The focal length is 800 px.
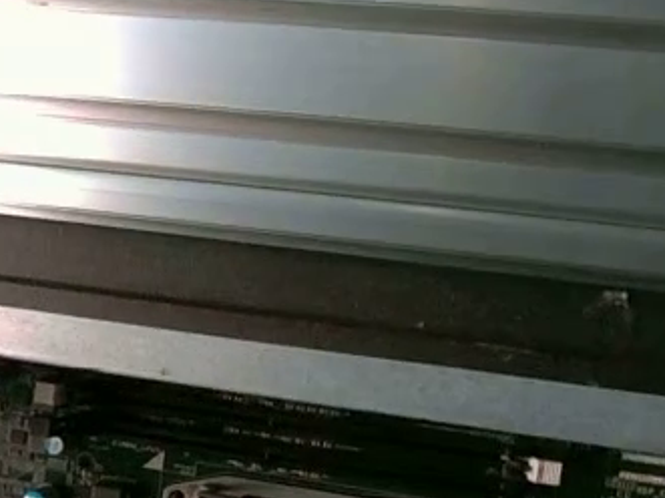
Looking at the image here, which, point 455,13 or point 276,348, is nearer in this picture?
point 276,348

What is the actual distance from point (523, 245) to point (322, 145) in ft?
0.237

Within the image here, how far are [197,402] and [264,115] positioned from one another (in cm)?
9.8

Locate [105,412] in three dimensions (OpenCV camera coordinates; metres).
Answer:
(-0.072, 0.052, 0.245)

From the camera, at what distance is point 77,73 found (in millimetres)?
276

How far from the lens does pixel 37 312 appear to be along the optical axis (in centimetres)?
9.9

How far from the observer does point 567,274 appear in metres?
0.258

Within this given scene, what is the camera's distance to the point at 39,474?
0.247 meters

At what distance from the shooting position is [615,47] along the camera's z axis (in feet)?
0.853

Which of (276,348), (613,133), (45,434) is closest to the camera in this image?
(276,348)

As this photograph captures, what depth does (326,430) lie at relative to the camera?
240mm

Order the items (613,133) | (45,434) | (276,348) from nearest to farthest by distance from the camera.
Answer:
(276,348) → (45,434) → (613,133)

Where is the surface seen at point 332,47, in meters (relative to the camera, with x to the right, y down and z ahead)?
(-0.001, -0.066, 0.268)

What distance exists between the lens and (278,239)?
268mm

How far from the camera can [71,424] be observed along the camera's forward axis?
0.791ft

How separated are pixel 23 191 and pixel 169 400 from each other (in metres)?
0.096

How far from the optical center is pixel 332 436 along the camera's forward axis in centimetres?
24.0

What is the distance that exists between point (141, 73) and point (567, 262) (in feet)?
0.505

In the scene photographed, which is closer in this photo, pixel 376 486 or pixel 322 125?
pixel 376 486

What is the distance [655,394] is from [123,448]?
190 millimetres

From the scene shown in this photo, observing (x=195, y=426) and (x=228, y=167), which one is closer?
(x=195, y=426)

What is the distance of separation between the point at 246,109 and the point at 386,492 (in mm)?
133

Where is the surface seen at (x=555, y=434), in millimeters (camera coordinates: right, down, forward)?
(26, 22, 94)
